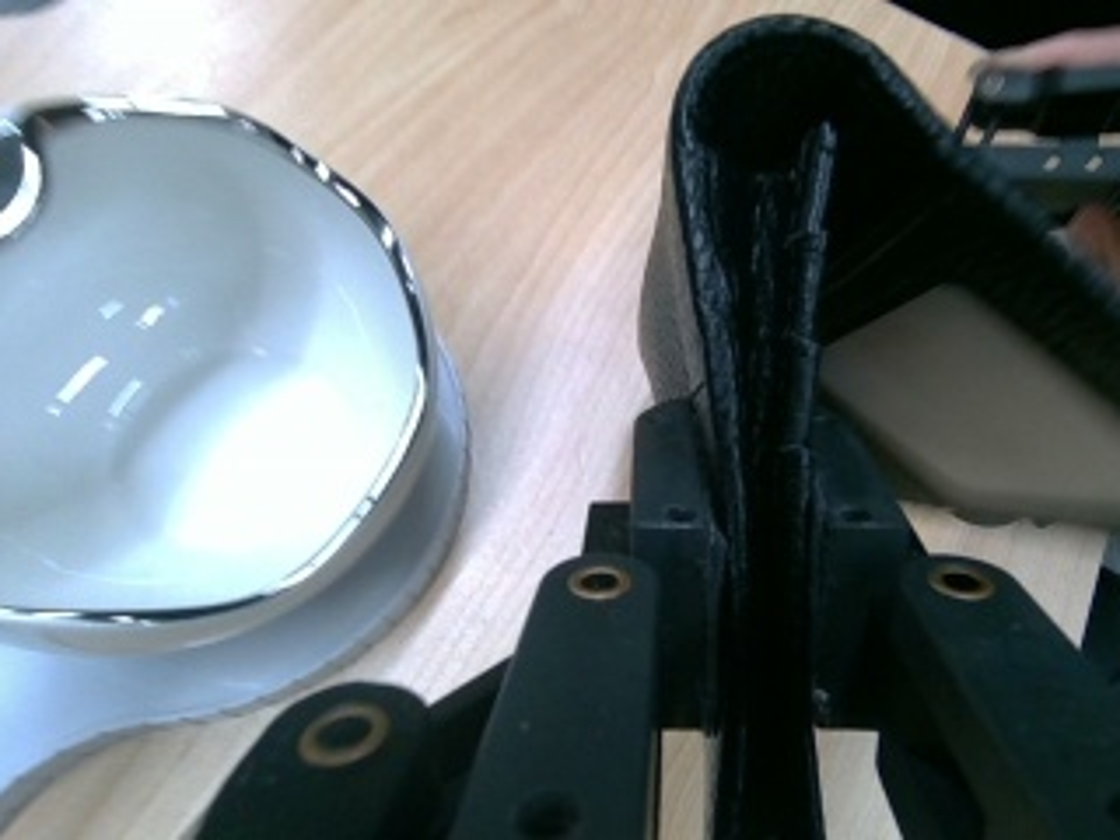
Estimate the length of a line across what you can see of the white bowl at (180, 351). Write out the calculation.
Real size ≈ 13.0 cm
Edges: (182, 103), (182, 642)
Size in the image = 642 - 103 = 539 px
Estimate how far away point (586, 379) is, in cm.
29.4
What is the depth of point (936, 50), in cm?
40.5
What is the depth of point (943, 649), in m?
0.06
